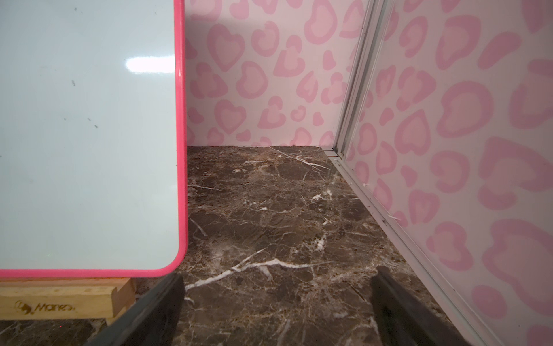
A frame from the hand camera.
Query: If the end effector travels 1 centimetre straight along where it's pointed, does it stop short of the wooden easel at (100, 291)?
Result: yes
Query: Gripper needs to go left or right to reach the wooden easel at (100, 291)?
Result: left
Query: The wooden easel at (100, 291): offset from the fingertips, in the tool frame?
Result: left: 0.121 m / down: 0.040 m / forward: 0.022 m
